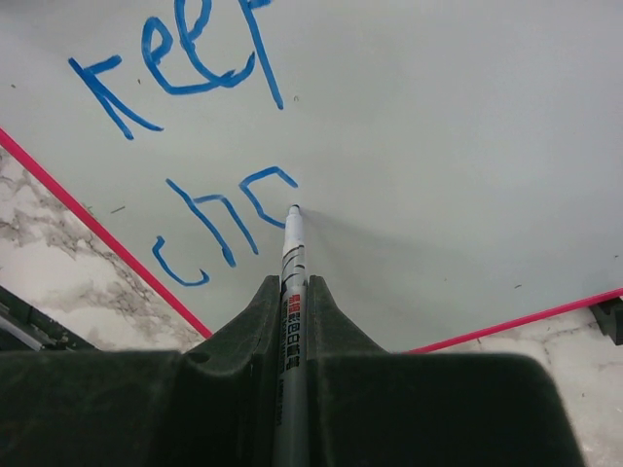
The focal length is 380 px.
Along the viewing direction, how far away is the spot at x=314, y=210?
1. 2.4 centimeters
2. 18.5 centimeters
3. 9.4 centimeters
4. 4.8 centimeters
2.
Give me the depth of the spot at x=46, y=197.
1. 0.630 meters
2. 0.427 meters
2.
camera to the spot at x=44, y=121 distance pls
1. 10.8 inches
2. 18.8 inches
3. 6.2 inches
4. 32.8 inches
3.
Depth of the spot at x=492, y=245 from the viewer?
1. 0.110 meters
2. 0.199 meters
2.
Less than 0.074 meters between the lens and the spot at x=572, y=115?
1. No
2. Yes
1.
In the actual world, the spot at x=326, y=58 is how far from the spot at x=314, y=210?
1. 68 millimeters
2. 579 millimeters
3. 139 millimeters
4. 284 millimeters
1.
